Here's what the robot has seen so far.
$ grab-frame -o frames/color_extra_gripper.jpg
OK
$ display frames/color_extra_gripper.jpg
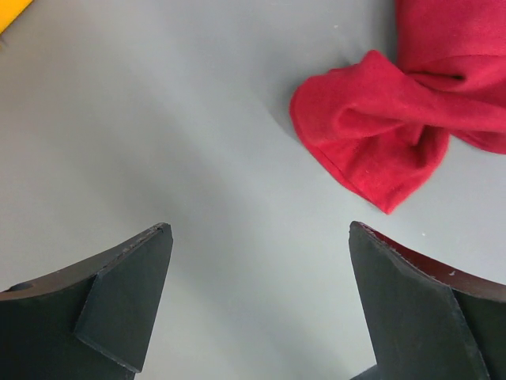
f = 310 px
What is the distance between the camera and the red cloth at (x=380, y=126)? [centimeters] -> Around 20.9 cm.
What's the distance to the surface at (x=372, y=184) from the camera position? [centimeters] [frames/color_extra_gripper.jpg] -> Around 24.4 cm.
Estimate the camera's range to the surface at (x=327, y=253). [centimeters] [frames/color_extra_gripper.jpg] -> Around 26.9 cm.
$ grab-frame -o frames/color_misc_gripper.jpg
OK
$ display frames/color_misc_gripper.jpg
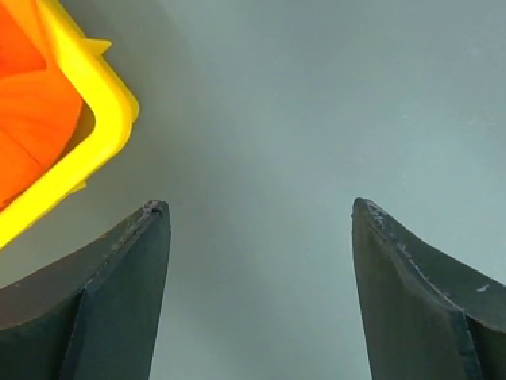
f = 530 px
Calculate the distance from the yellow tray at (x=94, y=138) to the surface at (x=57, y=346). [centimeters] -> Around 16.2 cm.
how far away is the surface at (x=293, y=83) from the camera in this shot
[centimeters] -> Around 26.0 cm.
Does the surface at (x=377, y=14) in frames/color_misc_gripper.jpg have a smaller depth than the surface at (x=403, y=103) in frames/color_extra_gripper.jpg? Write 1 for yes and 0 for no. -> 0
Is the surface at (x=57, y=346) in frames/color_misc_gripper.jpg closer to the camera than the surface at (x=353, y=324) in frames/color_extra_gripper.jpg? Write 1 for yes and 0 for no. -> 1
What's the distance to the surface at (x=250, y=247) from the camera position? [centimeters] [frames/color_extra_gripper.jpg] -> Around 26.9 cm.
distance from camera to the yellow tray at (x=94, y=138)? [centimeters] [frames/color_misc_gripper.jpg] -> Around 22.3 cm.
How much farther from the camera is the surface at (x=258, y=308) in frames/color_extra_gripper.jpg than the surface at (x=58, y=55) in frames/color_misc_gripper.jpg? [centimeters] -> 7.2 cm.
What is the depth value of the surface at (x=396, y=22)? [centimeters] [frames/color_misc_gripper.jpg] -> Around 24.5 cm.
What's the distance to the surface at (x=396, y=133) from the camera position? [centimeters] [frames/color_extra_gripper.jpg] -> Around 23.0 cm.
